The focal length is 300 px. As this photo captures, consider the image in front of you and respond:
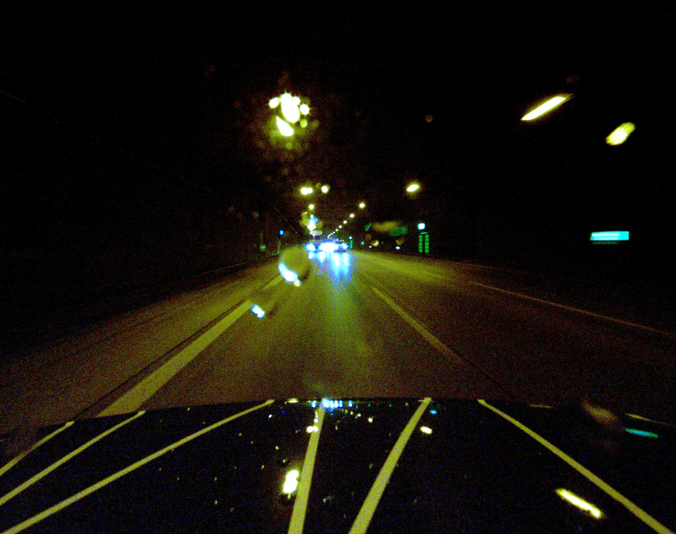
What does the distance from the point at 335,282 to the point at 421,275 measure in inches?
169

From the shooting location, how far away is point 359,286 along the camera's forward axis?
11.4 meters

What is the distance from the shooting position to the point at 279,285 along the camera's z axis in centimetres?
1191

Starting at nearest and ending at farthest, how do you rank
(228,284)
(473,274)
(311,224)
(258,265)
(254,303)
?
(254,303) < (228,284) < (473,274) < (258,265) < (311,224)

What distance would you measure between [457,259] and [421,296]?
49.9ft

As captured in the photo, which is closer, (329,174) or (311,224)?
(329,174)

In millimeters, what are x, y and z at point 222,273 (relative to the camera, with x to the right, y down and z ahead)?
(-6045, 366, 15693)

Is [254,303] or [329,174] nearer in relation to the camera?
[254,303]

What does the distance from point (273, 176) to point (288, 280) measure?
18.5ft

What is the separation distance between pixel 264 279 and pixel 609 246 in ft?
44.5

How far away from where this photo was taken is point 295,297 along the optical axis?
30.8 feet

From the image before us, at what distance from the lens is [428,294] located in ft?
30.8

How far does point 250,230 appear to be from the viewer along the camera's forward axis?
77.3ft

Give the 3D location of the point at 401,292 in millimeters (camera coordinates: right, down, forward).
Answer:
(2015, 803, 9939)

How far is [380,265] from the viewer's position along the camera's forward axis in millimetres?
20236

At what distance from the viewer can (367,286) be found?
11.3m

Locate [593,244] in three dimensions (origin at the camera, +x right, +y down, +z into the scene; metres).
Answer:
(9.78, -0.87, 12.10)

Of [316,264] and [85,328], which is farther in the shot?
[316,264]

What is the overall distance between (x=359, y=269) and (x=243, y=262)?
347 inches

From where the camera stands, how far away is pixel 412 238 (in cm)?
3493

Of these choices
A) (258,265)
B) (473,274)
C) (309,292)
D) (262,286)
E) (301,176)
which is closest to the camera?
(309,292)

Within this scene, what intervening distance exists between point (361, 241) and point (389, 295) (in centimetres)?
6506

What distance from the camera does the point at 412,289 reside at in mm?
10465
